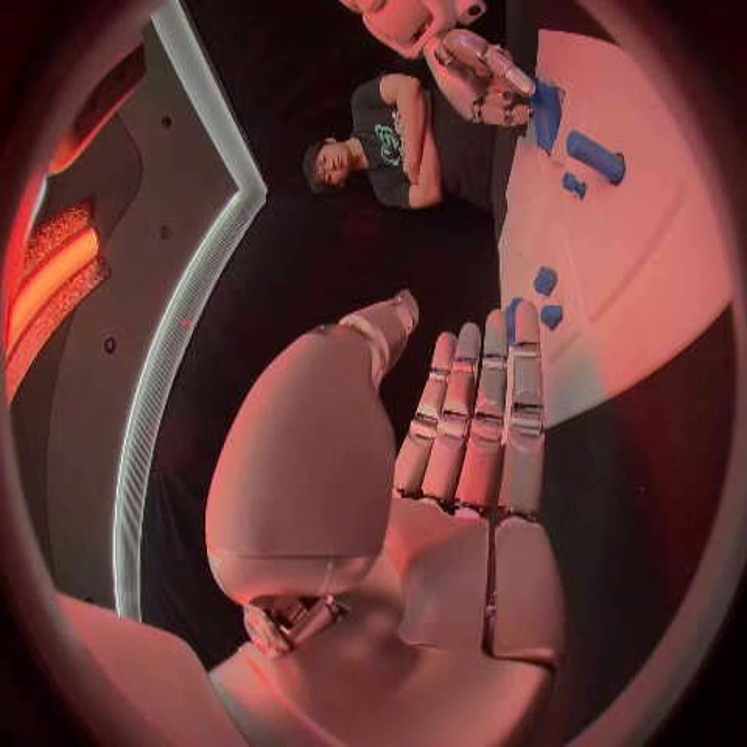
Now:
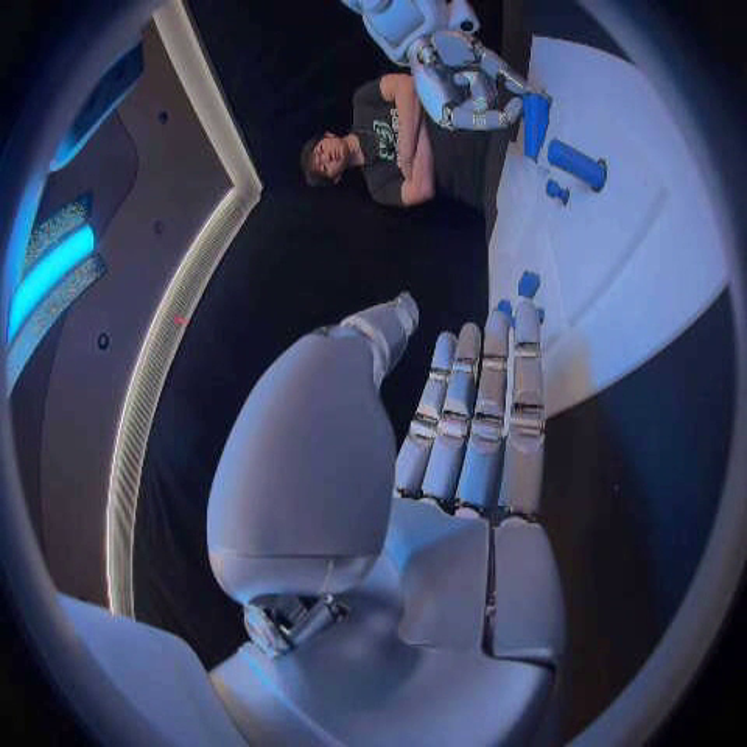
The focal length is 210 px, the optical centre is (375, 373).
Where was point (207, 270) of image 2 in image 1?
[214, 273]
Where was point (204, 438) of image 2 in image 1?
[211, 440]
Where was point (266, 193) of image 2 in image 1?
[271, 196]
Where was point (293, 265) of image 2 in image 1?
[300, 267]
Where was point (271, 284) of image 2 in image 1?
[278, 286]
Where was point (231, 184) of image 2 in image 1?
[235, 187]
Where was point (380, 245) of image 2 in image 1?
[387, 246]
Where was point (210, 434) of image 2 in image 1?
[217, 437]
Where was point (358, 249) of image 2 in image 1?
[365, 251]
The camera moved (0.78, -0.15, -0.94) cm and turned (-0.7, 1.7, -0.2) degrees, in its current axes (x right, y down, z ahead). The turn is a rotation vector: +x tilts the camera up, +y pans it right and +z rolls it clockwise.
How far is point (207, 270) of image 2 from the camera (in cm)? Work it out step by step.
In image 1: (214, 273)
Lens distortion: too large to triangulate
Depth ~ 122.2 cm
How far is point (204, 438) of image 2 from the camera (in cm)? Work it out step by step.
In image 1: (211, 440)
Lens distortion: too large to triangulate
Depth ~ 97.6 cm
